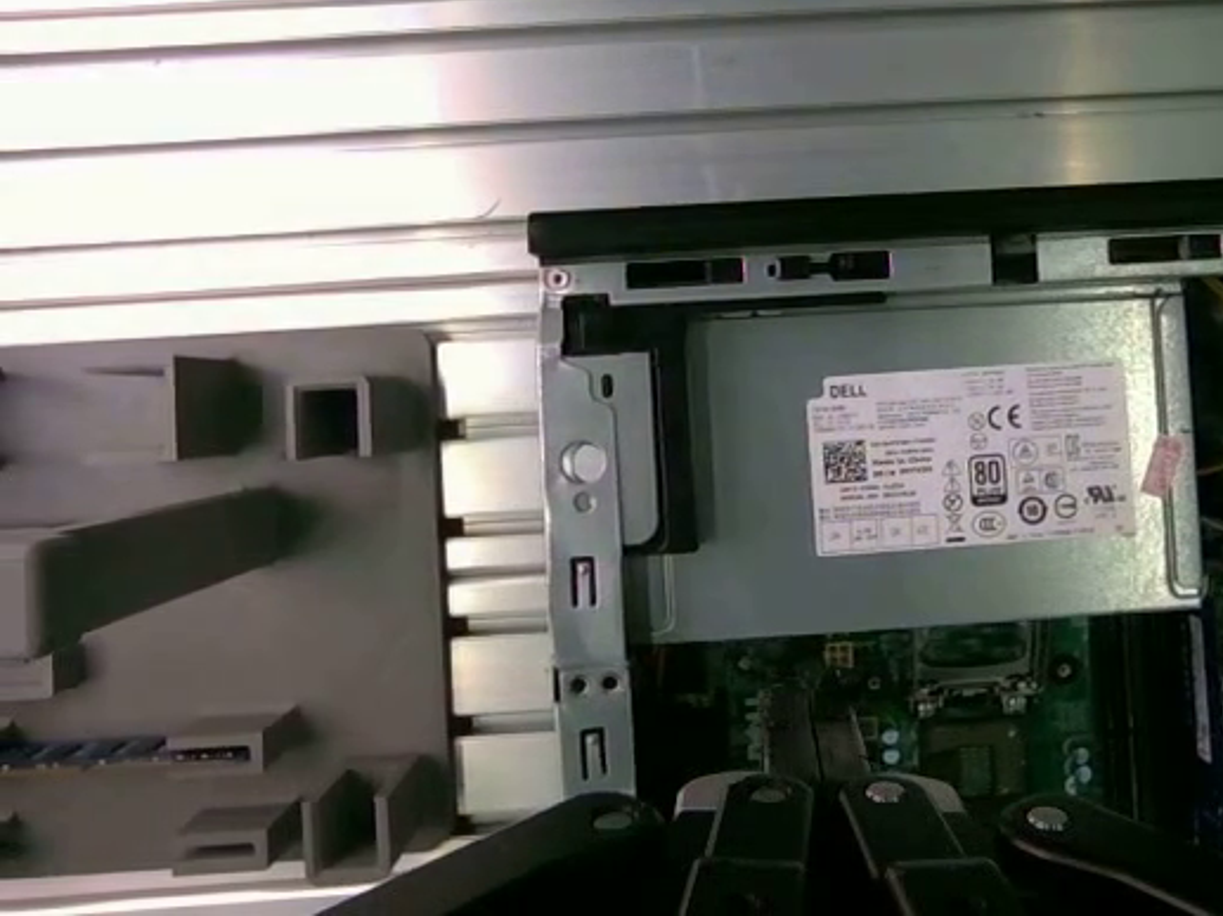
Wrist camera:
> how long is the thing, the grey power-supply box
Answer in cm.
Maybe 11 cm.
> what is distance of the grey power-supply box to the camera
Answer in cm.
It's roughly 22 cm from the lens.
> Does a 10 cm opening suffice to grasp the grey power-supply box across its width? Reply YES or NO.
YES
